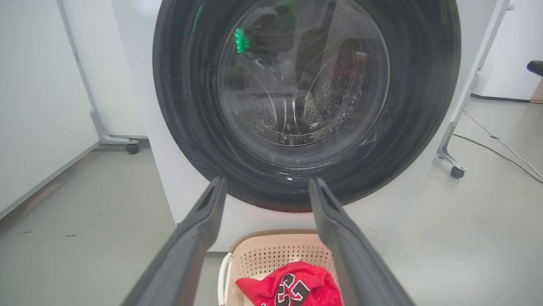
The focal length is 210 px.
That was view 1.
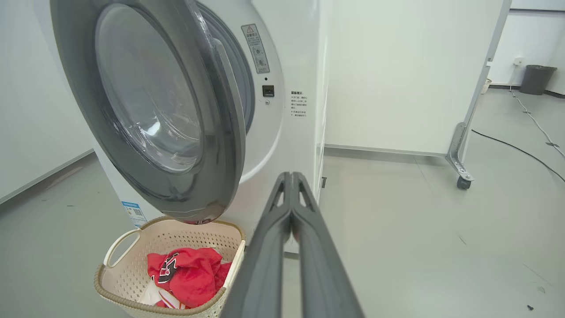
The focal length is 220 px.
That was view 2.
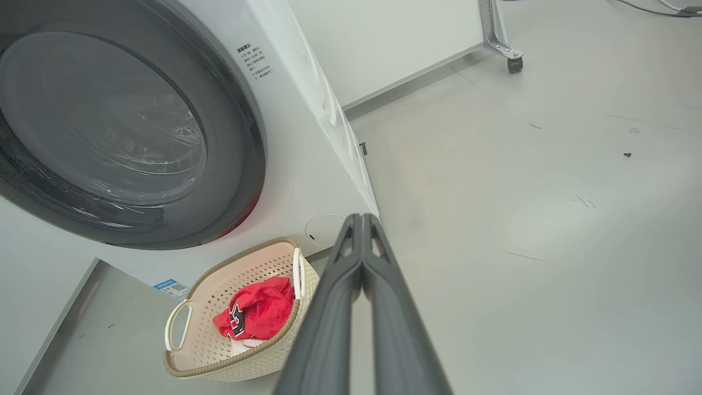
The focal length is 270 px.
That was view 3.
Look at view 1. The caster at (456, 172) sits 99 cm from the camera.
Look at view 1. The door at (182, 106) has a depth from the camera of 35 cm.
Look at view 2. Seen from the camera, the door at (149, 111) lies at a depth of 49 cm.
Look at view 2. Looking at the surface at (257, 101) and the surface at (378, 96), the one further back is the surface at (378, 96).
